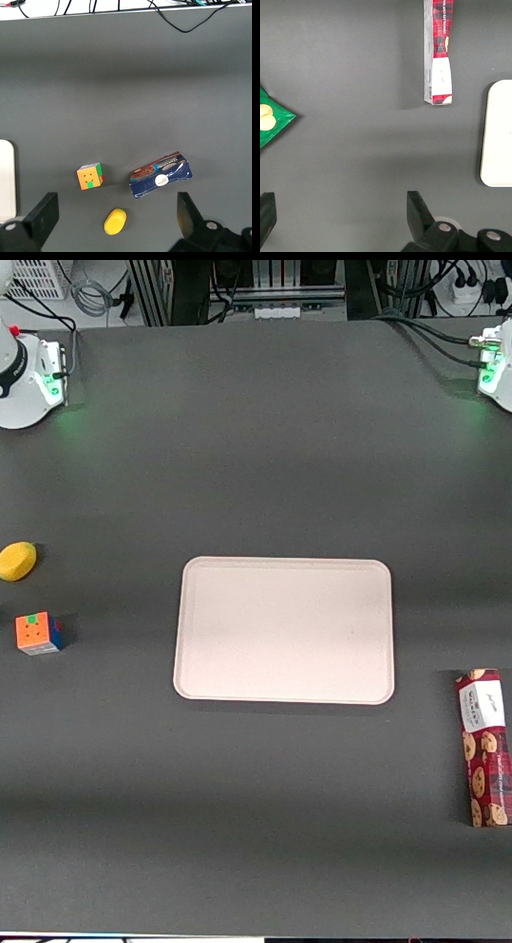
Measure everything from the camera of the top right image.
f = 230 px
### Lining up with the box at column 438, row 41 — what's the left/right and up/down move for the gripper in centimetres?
It needs 17.2 centimeters right and 15.5 centimeters up.

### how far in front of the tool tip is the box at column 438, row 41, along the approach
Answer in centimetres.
29.4 centimeters.

